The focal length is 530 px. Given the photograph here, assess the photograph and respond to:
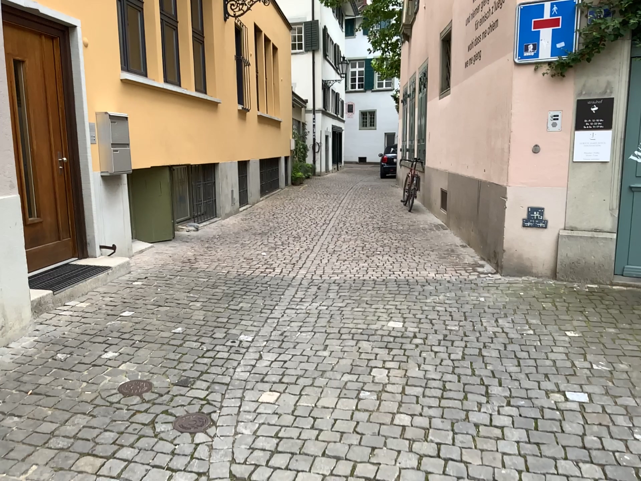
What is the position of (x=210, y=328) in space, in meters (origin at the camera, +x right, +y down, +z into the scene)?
(-0.81, 0.67, 4.10)

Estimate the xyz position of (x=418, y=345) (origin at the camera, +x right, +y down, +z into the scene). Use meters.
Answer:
(0.71, 0.73, 3.70)

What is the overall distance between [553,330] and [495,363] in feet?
2.59

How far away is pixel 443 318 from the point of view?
4.25m

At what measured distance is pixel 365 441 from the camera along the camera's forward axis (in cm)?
255

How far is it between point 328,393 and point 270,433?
504 mm

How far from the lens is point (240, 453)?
2.48 m

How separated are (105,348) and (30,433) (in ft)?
3.52

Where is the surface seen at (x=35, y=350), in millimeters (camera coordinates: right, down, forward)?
(-1837, 721, 3498)

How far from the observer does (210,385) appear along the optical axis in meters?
3.15

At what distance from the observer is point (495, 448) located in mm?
2473

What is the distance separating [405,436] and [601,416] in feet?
3.38

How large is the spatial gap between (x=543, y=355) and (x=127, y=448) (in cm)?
254

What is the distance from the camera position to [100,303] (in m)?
4.52

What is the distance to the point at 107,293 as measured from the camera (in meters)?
4.81

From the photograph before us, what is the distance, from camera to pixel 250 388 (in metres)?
3.12

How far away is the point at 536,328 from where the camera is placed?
3.93 metres
